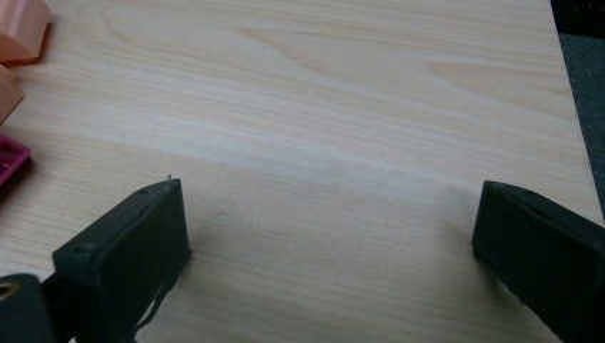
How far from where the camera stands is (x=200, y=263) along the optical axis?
9.6cm

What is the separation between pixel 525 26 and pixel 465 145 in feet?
0.263

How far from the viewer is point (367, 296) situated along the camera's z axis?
0.092 m

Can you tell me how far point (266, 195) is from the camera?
0.350 ft

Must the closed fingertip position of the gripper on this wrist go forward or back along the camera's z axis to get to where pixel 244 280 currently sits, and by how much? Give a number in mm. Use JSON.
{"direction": "back", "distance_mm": 19}

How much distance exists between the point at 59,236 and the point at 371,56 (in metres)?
0.136

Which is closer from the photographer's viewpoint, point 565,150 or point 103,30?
point 565,150

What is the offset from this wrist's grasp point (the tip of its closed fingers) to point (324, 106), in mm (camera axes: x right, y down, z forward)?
(0, -32, 12)

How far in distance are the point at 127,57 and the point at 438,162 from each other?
138 millimetres

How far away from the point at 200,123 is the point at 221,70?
0.028 metres

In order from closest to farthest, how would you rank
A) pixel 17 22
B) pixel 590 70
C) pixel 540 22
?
1. pixel 17 22
2. pixel 540 22
3. pixel 590 70

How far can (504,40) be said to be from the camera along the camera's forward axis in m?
0.142

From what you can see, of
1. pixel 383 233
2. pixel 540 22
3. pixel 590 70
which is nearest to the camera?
pixel 383 233

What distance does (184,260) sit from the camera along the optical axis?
93mm

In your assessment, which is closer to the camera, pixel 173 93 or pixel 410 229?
pixel 410 229

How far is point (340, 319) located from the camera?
0.089 m

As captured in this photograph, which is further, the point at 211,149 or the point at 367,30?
the point at 367,30

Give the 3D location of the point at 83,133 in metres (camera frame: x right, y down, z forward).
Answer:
(-0.084, -0.014, 0.118)

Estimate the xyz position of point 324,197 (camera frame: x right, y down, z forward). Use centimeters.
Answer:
(0.8, 0.9, 10.6)

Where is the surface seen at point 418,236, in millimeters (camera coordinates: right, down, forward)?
(38, 21, 100)

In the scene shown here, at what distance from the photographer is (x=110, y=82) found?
0.428 ft

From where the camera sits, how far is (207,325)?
88 millimetres

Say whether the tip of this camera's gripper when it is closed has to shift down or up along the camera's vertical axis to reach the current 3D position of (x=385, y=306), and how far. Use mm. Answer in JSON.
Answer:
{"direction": "down", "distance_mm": 33}

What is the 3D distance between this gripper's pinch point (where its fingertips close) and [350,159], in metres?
0.014

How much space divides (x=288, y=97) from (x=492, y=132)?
0.080 m

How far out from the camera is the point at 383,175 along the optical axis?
110 mm
